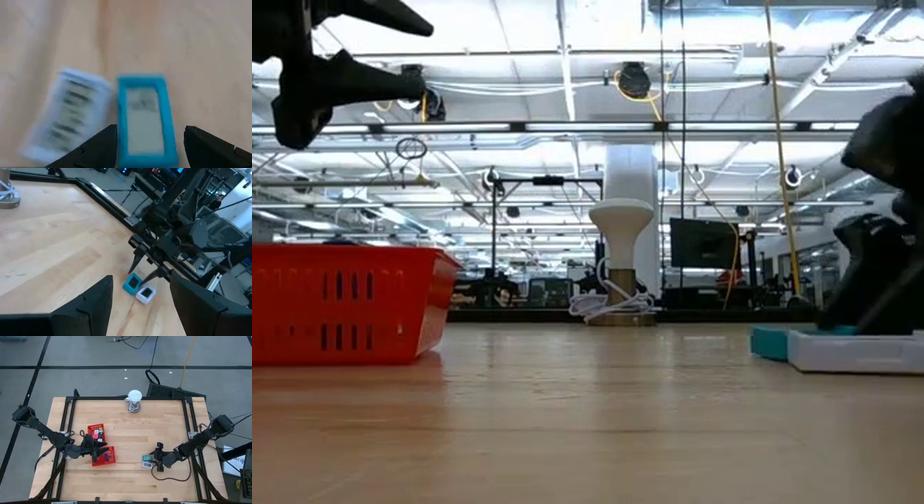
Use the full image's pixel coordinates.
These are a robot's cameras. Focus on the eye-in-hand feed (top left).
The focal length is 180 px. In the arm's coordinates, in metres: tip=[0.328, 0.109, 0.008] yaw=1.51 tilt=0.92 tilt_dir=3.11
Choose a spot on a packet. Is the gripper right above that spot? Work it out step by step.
Packet: pixel (143, 122)
Spot straight below the gripper: (150, 133)
Offset right in the picture ≈ -0.004 m
Offset up in the picture ≈ 0.008 m
Picture right, in the arm's axes = (cos(yaw), sin(yaw)) = (cos(1.51), sin(1.51)) = (0.061, 0.998)
Picture up, in the arm's axes = (-sin(yaw), cos(yaw)) = (-0.998, 0.061)
Move = offset right × picture right + offset up × picture up = -0.004 × (0.061, 0.998) + 0.008 × (-0.998, 0.061) = (-0.008, -0.004) m
Goal = tip + move = (0.328, 0.109) + (-0.008, -0.004) = (0.320, 0.105) m
Distance to move = √((-0.008)² + (-0.004)²) = 0.009 m
Lined up (within 0.02 m)? 0.009 < 0.02, so yes
